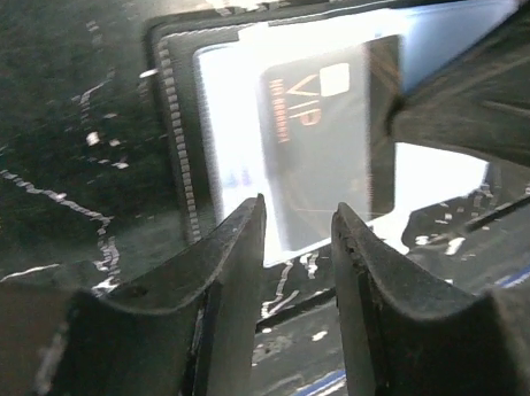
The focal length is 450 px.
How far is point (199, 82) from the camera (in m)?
0.15
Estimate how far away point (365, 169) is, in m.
0.19
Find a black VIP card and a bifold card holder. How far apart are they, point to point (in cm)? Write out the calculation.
Black VIP card: pixel (327, 103), depth ≈ 16.3 cm
Bifold card holder: pixel (278, 98), depth ≈ 15.5 cm
Gap across the image ≈ 1.7 cm
Depth gap = 16.3 - 15.5 = 0.8 cm
Straight-line distance = √(gap across the image² + depth gap²) = √(1.7² + 0.8²) = 1.9 cm
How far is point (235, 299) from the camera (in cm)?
9.0
